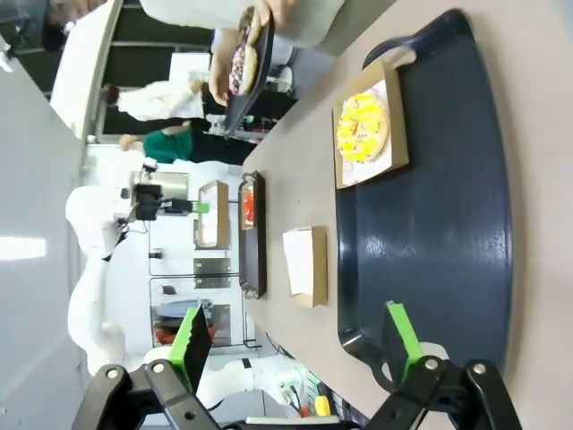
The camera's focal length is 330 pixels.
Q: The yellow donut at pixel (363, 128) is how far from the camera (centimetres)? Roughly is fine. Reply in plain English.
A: Roughly 39cm from the viewpoint.
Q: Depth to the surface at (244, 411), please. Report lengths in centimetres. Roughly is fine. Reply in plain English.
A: Approximately 407cm.
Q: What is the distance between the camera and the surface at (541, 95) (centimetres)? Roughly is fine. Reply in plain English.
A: 19cm or so.
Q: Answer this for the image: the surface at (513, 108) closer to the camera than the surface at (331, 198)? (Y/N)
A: Y
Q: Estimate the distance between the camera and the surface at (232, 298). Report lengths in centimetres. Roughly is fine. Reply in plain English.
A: Roughly 420cm from the viewpoint.
